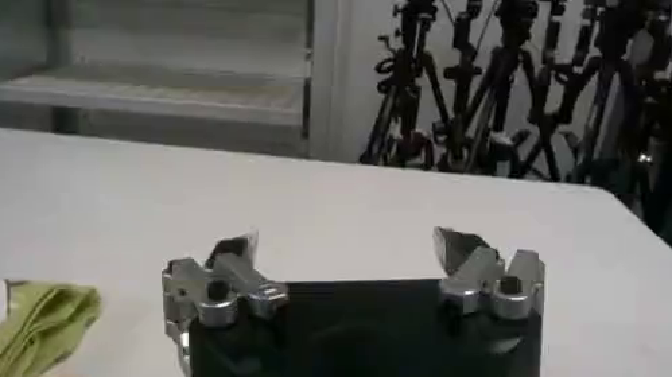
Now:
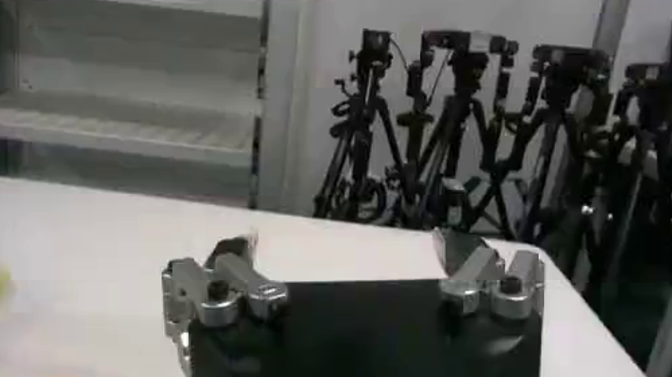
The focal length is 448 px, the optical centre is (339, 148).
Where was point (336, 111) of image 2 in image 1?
[380, 68]
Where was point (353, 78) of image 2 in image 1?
[398, 34]
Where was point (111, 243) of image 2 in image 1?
[188, 192]
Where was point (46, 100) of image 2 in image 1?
[99, 70]
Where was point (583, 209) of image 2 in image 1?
[640, 158]
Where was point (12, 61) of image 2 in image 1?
[65, 36]
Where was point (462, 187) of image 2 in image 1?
[510, 141]
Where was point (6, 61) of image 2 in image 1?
[59, 36]
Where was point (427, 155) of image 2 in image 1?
[474, 109]
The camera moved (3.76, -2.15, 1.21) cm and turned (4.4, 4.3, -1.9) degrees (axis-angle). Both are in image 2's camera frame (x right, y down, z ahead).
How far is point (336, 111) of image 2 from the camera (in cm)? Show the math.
Same point in image 1: (380, 68)
Lens distortion: small
With the camera's turn undone = (380, 68) rotated by (-4.4, -4.3, 1.9) degrees = (348, 104)
Parallax in x = 348 - 336 = 12 px
Pixels from centre = 348 - 339 = 9 px
Depth = (focal length × move right - pixels from centre × move ahead) / parallax = (448 × 3.76 - 9 × 1.21) / 12 = (1684.48 - 10.89) / 12 = 1673.59 / 12 = 139.5 cm
